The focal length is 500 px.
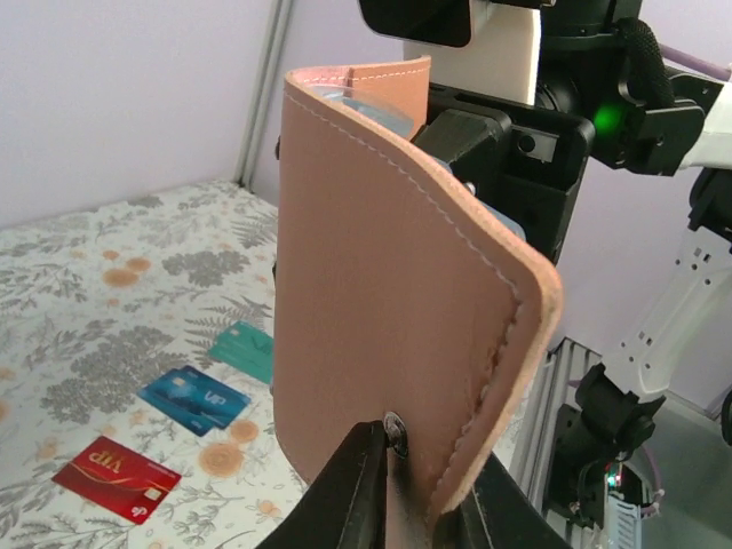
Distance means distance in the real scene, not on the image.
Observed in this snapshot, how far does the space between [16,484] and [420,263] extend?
472 mm

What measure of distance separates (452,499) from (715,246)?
478mm

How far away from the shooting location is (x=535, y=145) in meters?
0.167

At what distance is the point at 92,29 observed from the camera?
644mm

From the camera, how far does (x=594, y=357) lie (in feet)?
2.833

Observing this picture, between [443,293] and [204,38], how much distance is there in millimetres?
864

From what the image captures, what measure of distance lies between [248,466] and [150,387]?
13.7 centimetres

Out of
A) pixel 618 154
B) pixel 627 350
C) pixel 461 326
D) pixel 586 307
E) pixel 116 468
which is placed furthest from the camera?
pixel 586 307

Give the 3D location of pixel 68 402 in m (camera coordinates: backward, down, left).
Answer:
(-0.488, 0.120, 0.279)

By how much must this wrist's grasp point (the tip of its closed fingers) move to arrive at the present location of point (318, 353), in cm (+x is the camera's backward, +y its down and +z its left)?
(-2.2, -1.6, 2.1)

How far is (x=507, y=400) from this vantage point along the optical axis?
61 mm

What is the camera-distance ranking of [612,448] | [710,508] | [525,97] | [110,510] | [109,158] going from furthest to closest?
[109,158]
[710,508]
[612,448]
[110,510]
[525,97]

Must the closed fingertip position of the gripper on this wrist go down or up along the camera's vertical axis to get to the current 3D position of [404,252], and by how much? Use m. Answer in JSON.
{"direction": "up", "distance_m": 0.038}

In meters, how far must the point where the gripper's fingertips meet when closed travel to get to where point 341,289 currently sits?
0.035

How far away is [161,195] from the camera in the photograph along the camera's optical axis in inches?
34.57

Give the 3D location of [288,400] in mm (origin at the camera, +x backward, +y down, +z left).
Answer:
(-136, 34, 20)

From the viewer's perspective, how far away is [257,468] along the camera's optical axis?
19.18 inches

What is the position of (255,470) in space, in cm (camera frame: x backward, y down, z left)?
(-48.4, 18.8, 10.4)

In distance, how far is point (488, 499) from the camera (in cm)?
6.5

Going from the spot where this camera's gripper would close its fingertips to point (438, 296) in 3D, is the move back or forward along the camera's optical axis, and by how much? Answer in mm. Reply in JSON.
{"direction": "back", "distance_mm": 22}

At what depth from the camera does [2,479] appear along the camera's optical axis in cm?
41.5

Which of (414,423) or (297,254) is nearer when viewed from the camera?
(414,423)

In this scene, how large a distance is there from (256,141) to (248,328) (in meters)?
0.510

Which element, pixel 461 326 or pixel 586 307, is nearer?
pixel 461 326

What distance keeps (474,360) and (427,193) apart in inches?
1.00

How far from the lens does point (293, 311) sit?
12.4 centimetres

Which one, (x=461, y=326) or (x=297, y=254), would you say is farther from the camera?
(x=297, y=254)
